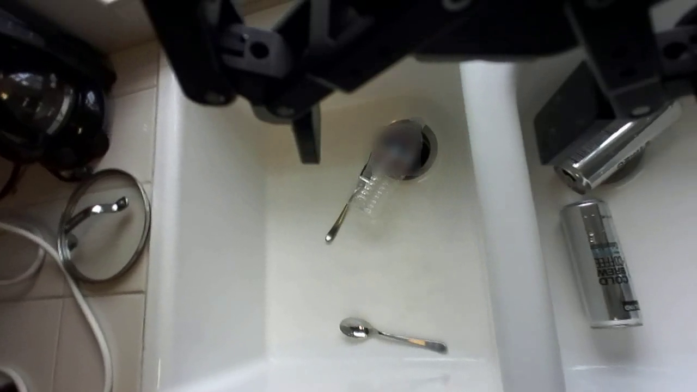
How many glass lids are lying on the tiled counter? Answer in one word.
One
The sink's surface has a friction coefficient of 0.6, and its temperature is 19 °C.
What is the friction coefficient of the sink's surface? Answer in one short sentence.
The sink's surface has a friction coefficient of 0.6.
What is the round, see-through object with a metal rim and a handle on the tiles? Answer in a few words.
A glass pot lid
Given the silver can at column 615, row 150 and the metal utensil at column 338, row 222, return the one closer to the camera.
The silver can
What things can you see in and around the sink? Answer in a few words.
Cans, metal utensils, a glass lid, a white cord
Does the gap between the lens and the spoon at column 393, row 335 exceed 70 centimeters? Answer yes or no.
No
